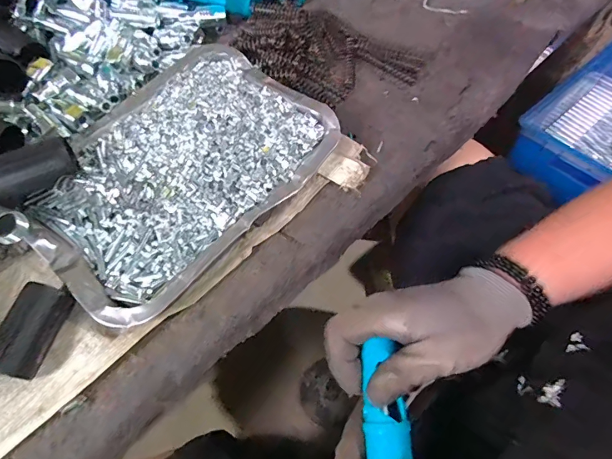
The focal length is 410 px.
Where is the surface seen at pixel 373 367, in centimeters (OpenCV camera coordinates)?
(4.7, 9.7, 28.7)

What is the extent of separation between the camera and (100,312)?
28.1cm

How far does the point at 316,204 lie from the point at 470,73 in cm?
21.9

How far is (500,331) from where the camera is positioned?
0.889 feet

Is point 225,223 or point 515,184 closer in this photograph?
point 225,223

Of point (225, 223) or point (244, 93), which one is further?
point (244, 93)

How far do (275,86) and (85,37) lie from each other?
21.5cm

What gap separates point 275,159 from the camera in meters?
0.349

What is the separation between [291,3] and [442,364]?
0.399 metres

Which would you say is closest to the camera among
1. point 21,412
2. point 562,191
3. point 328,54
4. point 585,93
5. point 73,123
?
point 21,412

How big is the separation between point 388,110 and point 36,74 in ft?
1.154

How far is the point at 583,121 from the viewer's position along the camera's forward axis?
30.36 inches

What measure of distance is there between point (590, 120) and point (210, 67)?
733mm

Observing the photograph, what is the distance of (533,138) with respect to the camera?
66.1cm

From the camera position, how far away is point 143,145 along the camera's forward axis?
0.359 m

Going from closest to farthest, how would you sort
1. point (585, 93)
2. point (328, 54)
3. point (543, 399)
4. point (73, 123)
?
point (543, 399) < point (73, 123) < point (328, 54) < point (585, 93)

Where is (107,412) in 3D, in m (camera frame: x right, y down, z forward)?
(-0.131, 0.121, 0.267)

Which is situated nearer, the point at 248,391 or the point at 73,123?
the point at 73,123

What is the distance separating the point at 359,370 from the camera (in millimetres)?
288

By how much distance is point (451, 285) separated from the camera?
295 millimetres

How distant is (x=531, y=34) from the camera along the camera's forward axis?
411 mm

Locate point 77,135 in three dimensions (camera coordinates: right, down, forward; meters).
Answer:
(-0.207, -0.085, 0.367)

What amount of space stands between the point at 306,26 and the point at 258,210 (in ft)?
0.758
